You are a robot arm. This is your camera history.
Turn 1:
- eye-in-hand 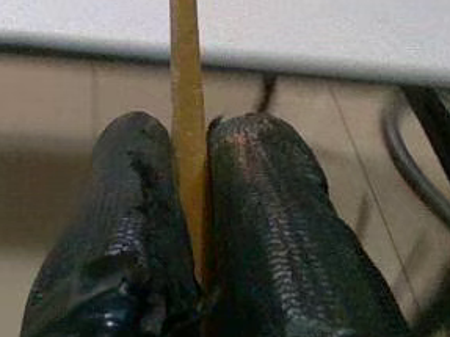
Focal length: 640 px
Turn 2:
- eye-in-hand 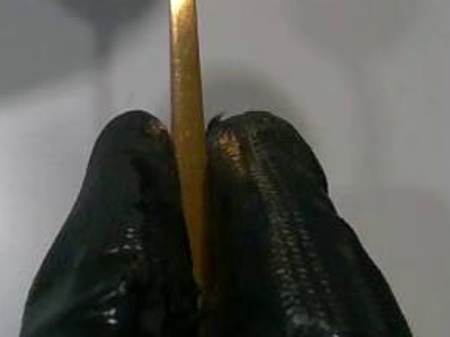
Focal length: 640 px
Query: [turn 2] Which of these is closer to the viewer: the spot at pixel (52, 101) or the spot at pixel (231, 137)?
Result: The closer one is the spot at pixel (231, 137).
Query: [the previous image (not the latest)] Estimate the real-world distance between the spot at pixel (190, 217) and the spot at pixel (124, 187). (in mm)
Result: The distance is about 17 millimeters.
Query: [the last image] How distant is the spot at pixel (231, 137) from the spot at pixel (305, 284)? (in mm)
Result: ~29 millimeters
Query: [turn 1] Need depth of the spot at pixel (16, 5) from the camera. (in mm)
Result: Somewhere near 297 millimeters.
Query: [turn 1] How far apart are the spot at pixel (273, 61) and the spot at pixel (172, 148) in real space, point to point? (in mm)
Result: About 237 millimeters, straight-line.
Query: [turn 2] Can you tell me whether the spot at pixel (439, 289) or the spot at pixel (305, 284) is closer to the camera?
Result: It looks like the spot at pixel (305, 284) is nearer.
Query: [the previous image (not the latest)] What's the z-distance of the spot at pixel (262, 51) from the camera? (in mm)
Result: 320 millimeters from the camera.
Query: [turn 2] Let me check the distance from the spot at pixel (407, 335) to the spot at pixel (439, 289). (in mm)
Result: Roughly 87 millimeters in a straight line.
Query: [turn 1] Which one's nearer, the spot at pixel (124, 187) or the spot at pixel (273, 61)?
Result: The spot at pixel (124, 187) is nearer the lens.
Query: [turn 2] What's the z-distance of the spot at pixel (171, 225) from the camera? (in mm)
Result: 73 millimeters.
